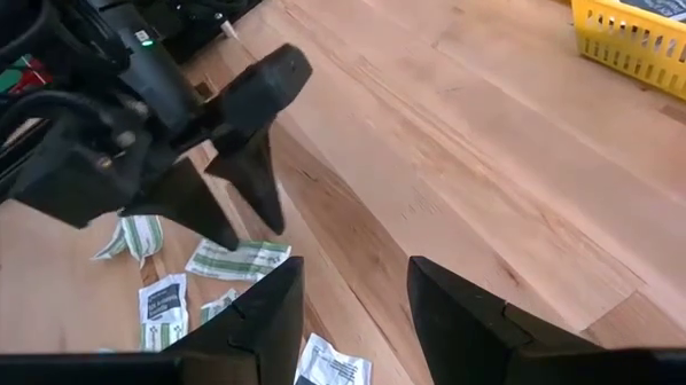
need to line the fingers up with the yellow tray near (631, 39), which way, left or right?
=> right
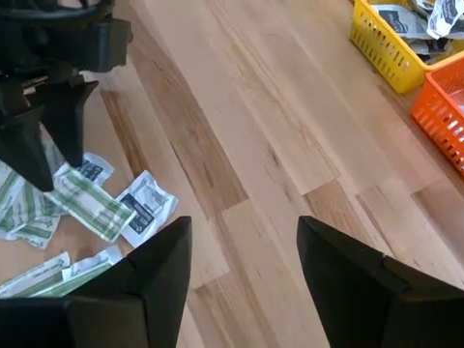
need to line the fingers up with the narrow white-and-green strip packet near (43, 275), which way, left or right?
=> left
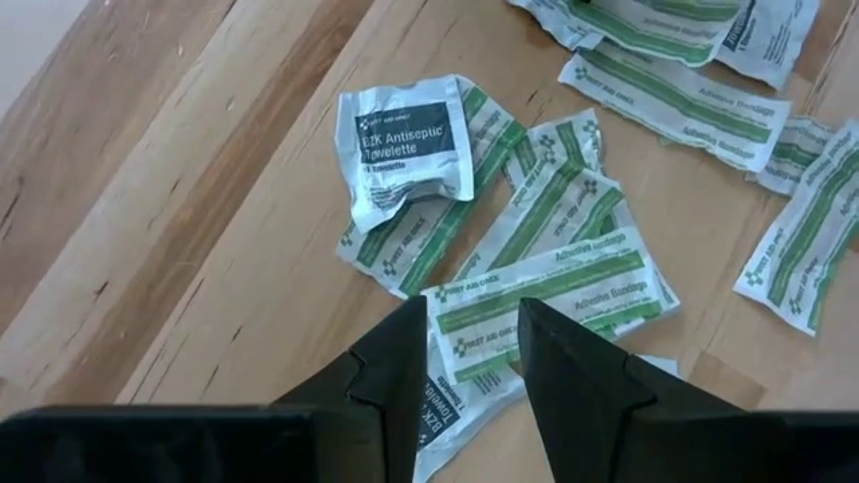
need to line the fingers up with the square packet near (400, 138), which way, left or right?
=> left
